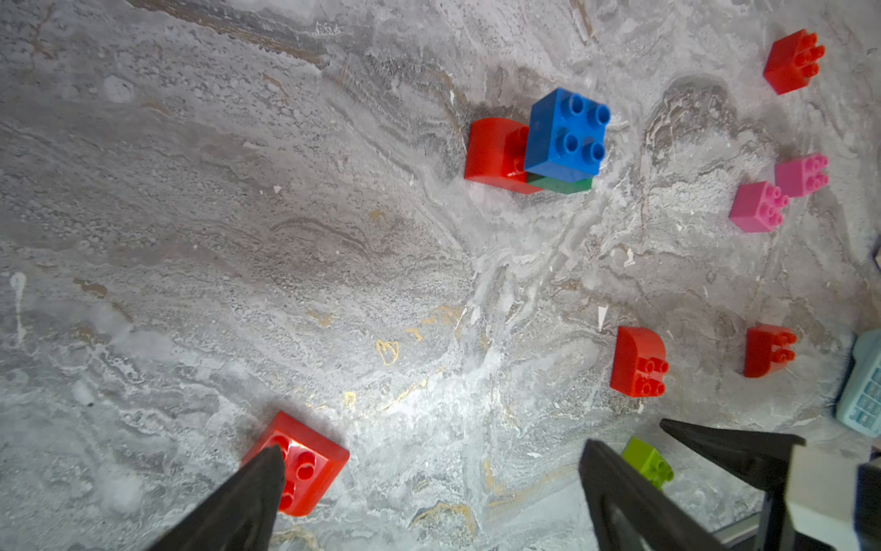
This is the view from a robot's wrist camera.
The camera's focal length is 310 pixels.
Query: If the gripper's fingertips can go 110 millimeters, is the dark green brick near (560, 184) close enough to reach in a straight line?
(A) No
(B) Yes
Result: (A) No
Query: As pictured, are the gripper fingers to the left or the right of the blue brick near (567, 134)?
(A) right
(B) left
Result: (B) left
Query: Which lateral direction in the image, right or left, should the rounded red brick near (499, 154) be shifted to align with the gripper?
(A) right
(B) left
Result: (B) left
